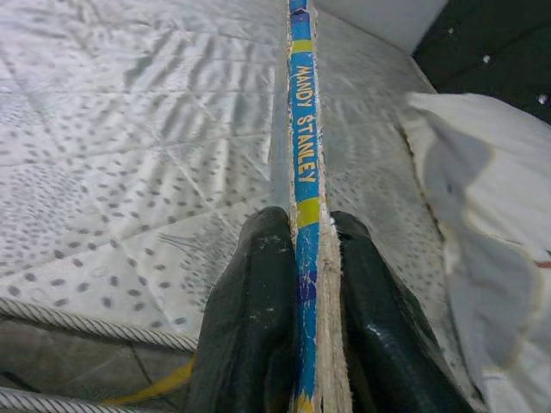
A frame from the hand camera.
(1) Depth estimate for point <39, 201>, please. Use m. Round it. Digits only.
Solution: 0.28
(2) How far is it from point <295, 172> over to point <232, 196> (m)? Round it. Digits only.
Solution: 0.30
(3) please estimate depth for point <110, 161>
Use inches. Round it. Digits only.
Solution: 14
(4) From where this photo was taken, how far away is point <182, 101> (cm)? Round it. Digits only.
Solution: 47
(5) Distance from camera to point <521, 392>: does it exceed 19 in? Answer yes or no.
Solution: No.
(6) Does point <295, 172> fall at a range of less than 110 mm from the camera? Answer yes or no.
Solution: Yes.
